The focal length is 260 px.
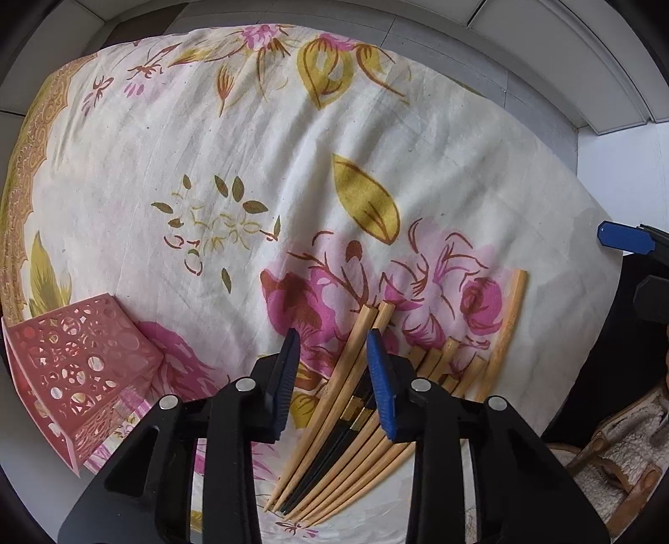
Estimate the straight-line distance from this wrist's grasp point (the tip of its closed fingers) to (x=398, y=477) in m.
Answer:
0.117

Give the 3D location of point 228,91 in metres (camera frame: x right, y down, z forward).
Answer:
(-0.052, -0.091, 0.097)

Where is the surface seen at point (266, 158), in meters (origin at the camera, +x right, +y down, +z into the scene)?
(-0.030, -0.051, 0.103)

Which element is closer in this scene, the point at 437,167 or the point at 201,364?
the point at 437,167

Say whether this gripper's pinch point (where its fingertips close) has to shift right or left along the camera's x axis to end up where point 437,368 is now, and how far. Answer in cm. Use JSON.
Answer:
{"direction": "right", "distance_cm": 5.2}

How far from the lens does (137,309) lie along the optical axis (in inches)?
4.73

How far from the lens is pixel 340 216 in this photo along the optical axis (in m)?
0.107

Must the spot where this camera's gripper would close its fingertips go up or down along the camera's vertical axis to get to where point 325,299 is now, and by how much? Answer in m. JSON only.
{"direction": "up", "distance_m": 0.024}

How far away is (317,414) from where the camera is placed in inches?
4.79

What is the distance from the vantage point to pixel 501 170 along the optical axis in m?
0.099

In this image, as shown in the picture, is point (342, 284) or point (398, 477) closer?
point (342, 284)

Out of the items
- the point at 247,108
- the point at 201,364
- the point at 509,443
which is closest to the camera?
the point at 509,443

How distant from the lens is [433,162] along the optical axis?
3.97 inches

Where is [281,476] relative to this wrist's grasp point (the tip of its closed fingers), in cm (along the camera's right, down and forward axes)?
(-3.7, 10.6, 0.6)

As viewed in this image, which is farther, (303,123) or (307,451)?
(307,451)

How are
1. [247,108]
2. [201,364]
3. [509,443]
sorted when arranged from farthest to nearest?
[201,364] > [247,108] > [509,443]

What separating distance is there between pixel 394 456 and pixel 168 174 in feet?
0.666

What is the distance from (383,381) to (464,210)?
0.081 metres

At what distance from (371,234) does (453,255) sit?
0.129 feet

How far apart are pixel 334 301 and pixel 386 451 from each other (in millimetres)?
100

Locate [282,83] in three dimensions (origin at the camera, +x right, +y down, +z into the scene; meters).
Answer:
(-0.024, -0.089, 0.095)

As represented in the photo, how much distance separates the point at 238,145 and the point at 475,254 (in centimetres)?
12.0

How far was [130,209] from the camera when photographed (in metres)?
0.110

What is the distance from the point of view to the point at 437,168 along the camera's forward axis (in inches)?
3.99

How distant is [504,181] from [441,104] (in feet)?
0.156

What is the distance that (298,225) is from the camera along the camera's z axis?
0.108 metres

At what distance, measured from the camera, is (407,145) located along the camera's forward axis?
100mm
